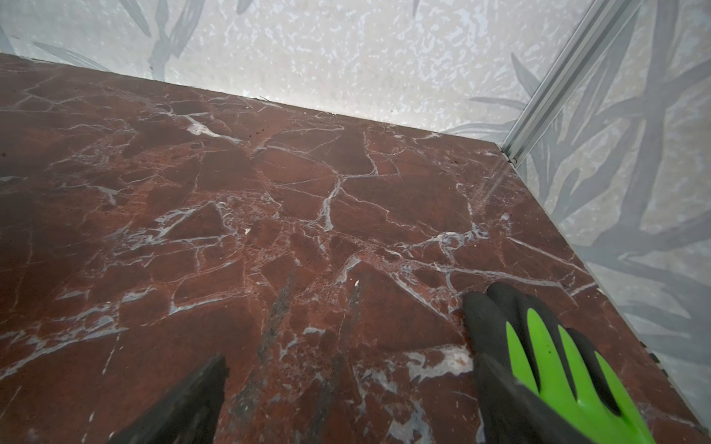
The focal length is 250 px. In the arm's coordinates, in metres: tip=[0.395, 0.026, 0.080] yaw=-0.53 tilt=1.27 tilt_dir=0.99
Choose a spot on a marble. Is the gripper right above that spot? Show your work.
Marble: at (285, 238)
Going straight down, the gripper lands at: (324, 411)
Offset right in the image: about -0.040 m
Offset up in the image: about 0.117 m
Image right, in the arm's axes = (cos(yaw), sin(yaw)) = (cos(-0.53), sin(-0.53)) = (0.863, -0.506)
Image up, in the arm's axes = (-sin(yaw), cos(yaw)) = (0.506, 0.863)
Move = offset right * image right + offset up * image up = -0.040 * (0.863, -0.506) + 0.117 * (0.506, 0.863) = (0.025, 0.121) m
Target = tip + move = (0.395, 0.026) + (0.025, 0.121) = (0.420, 0.147) m
Distance to move = sqrt(0.025^2 + 0.121^2) = 0.124 m
Lined up (within 0.02 m)? 0.124 >= 0.02, so no
